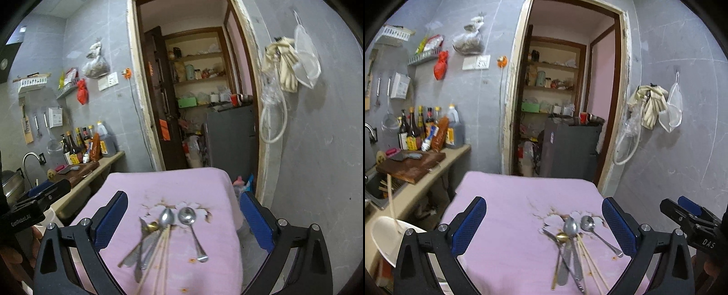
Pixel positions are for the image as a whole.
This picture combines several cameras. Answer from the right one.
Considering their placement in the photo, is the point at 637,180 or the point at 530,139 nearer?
the point at 637,180

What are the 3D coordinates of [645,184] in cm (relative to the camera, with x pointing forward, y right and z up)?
(67.3, 61.7, -15.9)

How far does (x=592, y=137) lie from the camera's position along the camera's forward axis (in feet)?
4.062

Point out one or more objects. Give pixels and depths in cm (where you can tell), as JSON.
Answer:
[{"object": "open doorway", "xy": [562, 102], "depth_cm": 203.8}, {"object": "fork", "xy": [549, 234], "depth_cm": 30.1}, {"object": "pink cloth", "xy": [510, 195], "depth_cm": 41.4}, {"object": "counter", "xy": [440, 168], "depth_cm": 47.4}, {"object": "cutting board", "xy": [412, 165]}, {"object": "small gold spoon", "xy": [562, 237], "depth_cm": 28.4}]

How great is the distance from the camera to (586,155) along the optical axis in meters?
1.295

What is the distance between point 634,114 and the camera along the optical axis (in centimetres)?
66.6

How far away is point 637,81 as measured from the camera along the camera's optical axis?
693 millimetres

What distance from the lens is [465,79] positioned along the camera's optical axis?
2.058 feet

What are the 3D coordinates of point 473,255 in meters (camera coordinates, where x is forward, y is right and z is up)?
(0.207, -0.144, -0.197)

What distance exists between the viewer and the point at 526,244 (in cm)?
26.4

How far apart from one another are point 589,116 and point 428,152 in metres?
1.343

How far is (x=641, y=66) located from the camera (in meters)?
0.639

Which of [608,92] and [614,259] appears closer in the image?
[614,259]

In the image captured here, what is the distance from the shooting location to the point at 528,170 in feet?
6.095

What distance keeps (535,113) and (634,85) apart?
1474 millimetres

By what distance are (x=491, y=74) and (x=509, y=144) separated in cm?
44.2

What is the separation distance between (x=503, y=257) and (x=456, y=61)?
0.972 metres

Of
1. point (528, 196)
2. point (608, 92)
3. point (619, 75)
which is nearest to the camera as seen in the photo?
point (528, 196)
